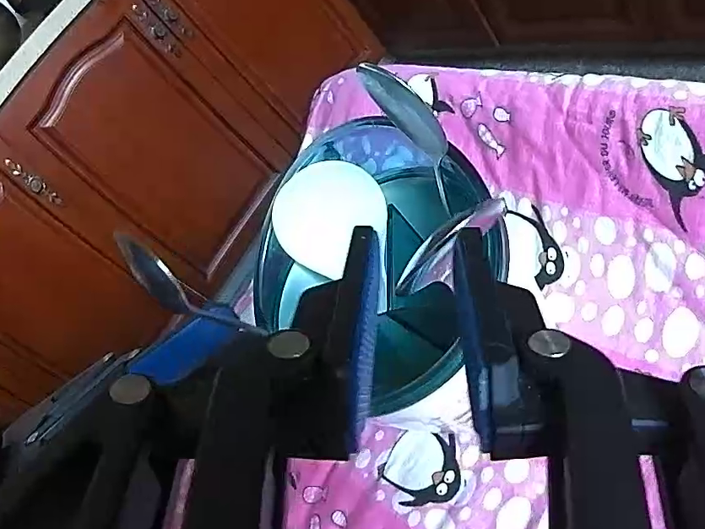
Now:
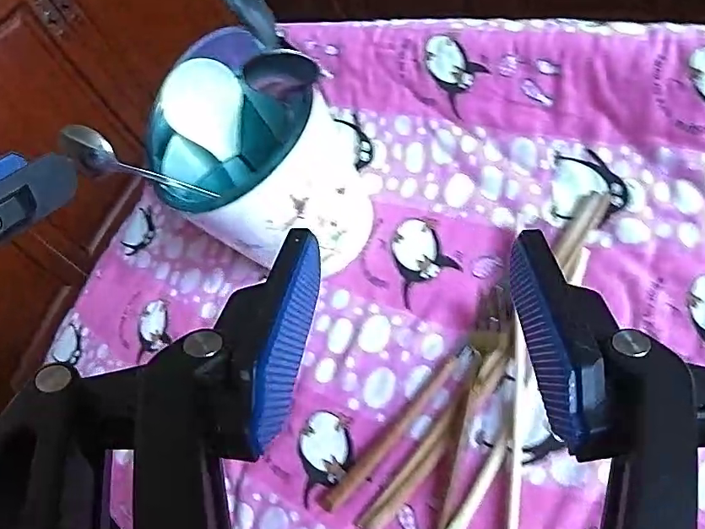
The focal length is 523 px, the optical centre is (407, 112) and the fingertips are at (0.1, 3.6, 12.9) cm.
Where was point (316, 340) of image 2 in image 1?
[480, 518]
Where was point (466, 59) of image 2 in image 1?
[698, 149]
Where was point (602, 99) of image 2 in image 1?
out of view
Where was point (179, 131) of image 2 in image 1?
[300, 261]
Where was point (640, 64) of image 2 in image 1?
out of view
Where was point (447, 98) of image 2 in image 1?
[668, 200]
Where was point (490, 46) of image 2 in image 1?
out of view
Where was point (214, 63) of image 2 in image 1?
[346, 167]
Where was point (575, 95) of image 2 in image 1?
out of view
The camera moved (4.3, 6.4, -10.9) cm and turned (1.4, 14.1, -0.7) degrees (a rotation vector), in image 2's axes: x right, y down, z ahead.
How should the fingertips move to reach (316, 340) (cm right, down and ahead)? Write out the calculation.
In image 1: (480, 518)
Lens distortion: too large to triangulate
Depth by eye: about 30.7 cm
Right of the camera: about -5.8 cm
Down from the camera: about 14.5 cm
From the fingertips = (right, down, depth) - fingertips = (-5.8, 14.5, 30.7) - (0.1, 3.6, 12.9) = (-5.9, 10.9, 17.8) cm
Between the fingers? no
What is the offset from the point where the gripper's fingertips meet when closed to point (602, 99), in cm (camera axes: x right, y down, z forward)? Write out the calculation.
In image 1: out of view, so can't triangulate
Depth by eye: about 31.9 cm
Right of the camera: about 12.5 cm
Down from the camera: about -0.9 cm
From the fingertips = (right, down, depth) - fingertips = (12.5, -0.9, 31.9) - (0.1, 3.6, 12.9) = (12.4, -4.5, 19.0) cm
Between the fingers? no
